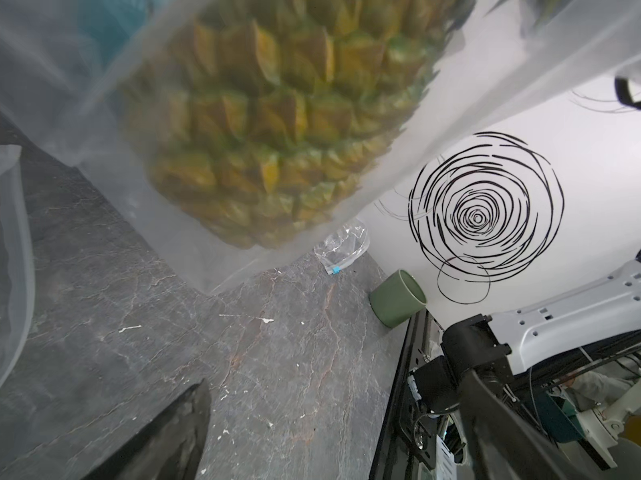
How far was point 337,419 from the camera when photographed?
0.30 meters

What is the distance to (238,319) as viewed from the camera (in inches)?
11.57

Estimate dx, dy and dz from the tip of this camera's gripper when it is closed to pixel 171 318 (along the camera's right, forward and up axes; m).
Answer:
(-0.138, 0.152, -0.015)

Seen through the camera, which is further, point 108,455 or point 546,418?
point 546,418

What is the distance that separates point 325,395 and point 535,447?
27.9cm

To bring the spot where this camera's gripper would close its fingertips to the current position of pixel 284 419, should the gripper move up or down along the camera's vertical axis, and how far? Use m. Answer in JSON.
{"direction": "down", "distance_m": 0.109}

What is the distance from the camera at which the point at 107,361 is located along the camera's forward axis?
198 mm

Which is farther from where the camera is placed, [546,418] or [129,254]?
[546,418]

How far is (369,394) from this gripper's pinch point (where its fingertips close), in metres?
0.30

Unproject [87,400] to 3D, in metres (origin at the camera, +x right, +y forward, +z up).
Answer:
(-0.149, 0.178, -0.097)

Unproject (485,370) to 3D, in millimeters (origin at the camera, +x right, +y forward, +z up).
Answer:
(217, 340, -160)

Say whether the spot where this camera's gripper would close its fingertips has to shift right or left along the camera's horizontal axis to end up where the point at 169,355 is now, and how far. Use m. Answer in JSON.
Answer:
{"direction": "left", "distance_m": 0.129}

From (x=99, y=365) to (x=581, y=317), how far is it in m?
0.49

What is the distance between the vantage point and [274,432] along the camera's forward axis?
0.798 ft

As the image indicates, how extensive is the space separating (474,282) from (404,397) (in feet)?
1.28

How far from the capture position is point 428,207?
26.11 inches

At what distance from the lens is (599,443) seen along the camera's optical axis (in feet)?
2.80

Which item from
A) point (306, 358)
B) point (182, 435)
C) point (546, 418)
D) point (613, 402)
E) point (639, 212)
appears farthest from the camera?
point (613, 402)

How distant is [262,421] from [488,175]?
25.01 inches

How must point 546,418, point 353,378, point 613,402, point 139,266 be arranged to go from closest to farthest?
point 139,266, point 353,378, point 546,418, point 613,402

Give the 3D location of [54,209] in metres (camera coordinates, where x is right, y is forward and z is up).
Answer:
(-0.227, 0.240, 0.024)

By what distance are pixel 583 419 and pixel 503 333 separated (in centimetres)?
97.7

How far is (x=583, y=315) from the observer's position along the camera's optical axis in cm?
31.8

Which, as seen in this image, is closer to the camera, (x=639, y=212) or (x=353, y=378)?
(x=353, y=378)

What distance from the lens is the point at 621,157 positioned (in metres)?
0.50

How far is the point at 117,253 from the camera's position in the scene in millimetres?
252

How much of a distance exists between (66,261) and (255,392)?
0.612 feet
